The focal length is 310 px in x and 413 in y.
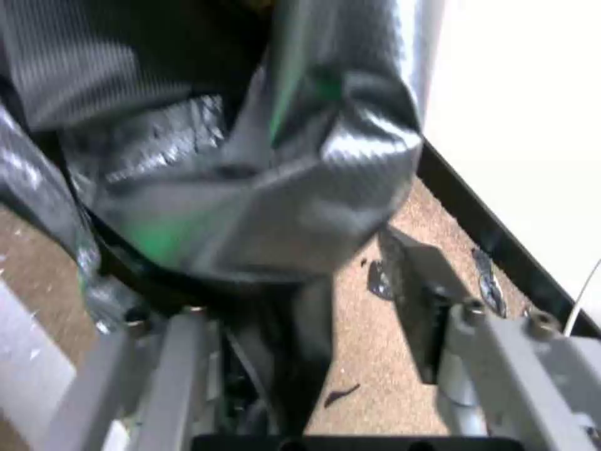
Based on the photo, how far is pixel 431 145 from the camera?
0.550 meters

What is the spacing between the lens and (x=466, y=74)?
1.530ft

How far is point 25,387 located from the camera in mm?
290

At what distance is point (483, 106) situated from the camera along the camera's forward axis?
47.4 centimetres

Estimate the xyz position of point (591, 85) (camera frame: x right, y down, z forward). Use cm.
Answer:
(37.8, -13.6, 38.9)

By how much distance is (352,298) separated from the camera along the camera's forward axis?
0.444 metres

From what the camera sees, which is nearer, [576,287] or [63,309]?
[63,309]

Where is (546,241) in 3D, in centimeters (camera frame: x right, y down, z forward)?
(42.3, 2.0, 51.5)

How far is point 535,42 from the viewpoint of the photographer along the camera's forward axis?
0.401 meters

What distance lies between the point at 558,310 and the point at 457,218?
215 millimetres

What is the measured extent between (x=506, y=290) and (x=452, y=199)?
0.518 feet

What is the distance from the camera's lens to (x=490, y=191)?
1.743ft

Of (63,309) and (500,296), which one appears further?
(500,296)

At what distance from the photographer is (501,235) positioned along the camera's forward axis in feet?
1.809

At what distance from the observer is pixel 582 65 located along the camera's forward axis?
1.265 ft

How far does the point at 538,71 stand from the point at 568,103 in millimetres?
52

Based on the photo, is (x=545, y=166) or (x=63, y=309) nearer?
(x=63, y=309)

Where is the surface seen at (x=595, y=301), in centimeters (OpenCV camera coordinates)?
(50.7, 9.7, 51.6)

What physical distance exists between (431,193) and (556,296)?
25.8 centimetres

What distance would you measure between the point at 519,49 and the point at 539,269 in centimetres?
30.0

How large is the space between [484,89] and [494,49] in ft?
0.148
